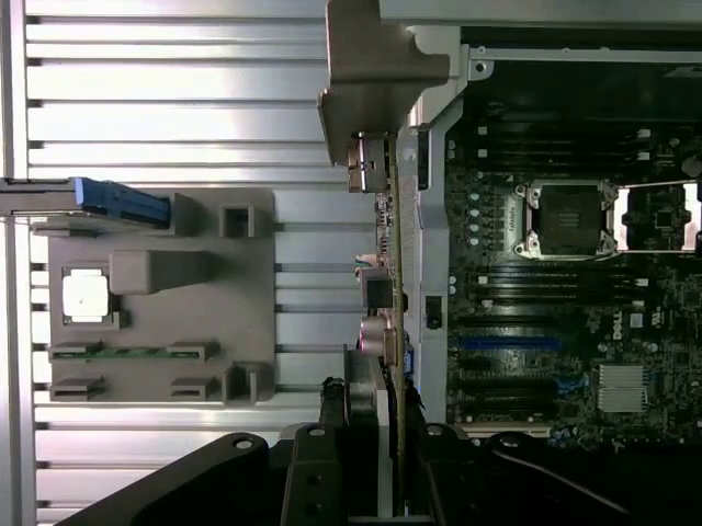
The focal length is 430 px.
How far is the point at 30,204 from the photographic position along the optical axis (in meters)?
0.265

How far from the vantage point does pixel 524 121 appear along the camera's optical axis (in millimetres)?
396

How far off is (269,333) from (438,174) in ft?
0.777

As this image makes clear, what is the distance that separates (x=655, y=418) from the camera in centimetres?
41.1

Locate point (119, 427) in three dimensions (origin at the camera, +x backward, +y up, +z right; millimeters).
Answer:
(-430, -161, -232)

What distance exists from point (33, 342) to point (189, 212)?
208mm

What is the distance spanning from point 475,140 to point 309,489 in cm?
37.5

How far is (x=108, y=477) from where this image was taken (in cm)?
43.0

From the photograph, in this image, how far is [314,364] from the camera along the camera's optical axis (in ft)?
1.402

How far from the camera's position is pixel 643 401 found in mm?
405

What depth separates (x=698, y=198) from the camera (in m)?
0.355

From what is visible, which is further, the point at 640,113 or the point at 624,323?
the point at 624,323

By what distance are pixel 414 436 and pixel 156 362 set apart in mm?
372

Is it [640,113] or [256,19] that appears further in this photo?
[256,19]

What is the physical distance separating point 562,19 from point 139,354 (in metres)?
0.512

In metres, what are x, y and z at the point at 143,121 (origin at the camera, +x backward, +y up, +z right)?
(-0.419, 0.144, -0.202)

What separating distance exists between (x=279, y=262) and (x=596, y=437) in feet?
1.150

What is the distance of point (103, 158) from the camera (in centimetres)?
42.0

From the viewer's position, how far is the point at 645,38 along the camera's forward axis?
25.2 centimetres

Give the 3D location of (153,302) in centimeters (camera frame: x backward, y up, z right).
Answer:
(-41.8, -3.4, -19.2)
